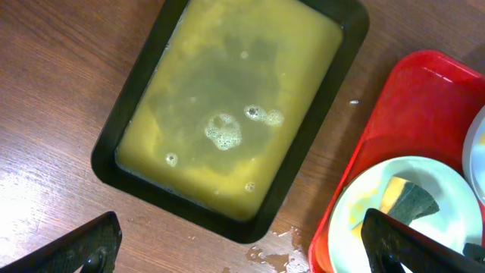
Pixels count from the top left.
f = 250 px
Q: fingers to the red tray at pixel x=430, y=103 how far
(in inches) Tell me briefly.
A: I estimate 12.5 inches.
Q: camera to the sponge at pixel x=408, y=203 distance pls
(in inches) Tell me briefly.
A: Approximately 10.6 inches.
Q: I need to center on the sponge at pixel x=408, y=203. Shift left or right? Tell me briefly.
A: Going by the photo, right.
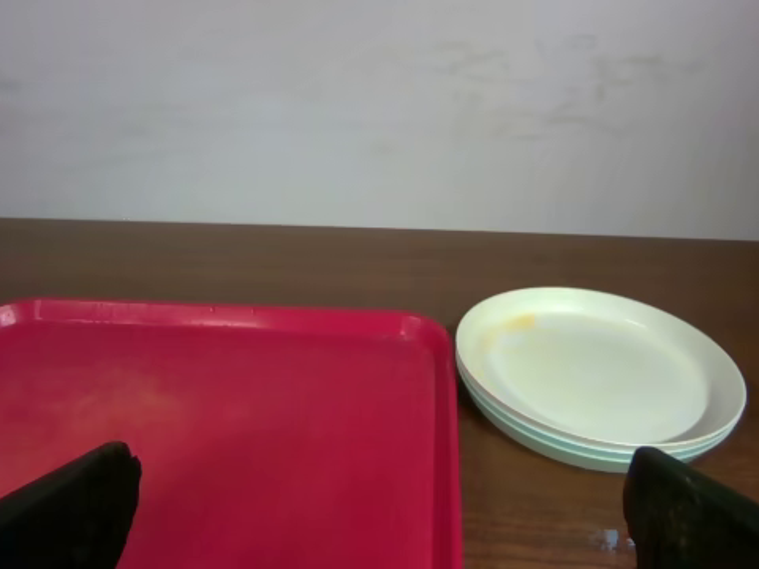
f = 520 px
Q: fingers to the red tray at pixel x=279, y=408 how far
(in inches) Tell me briefly.
A: I estimate 10.8 inches.
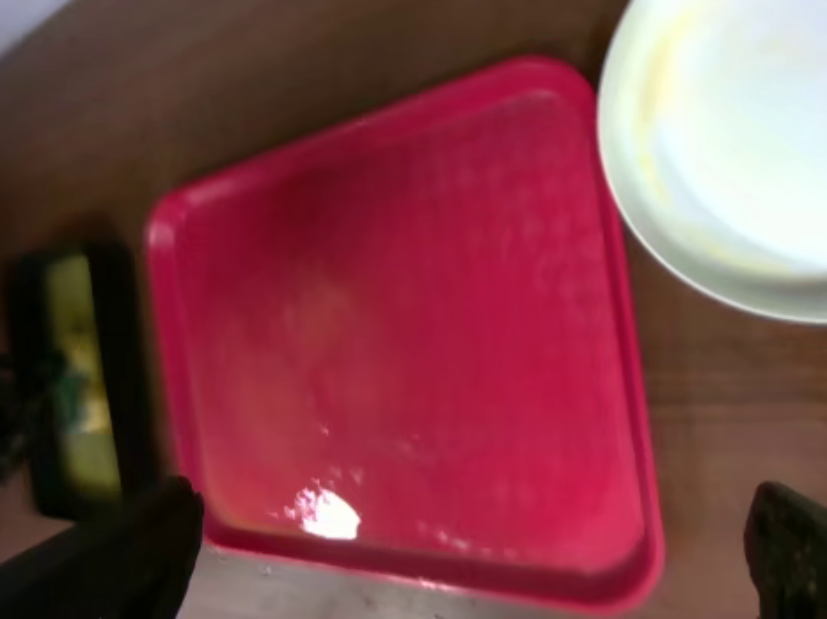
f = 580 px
Q: fingers to the red tray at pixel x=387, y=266 how far
(in inches) Tell me briefly.
A: I estimate 11.9 inches.
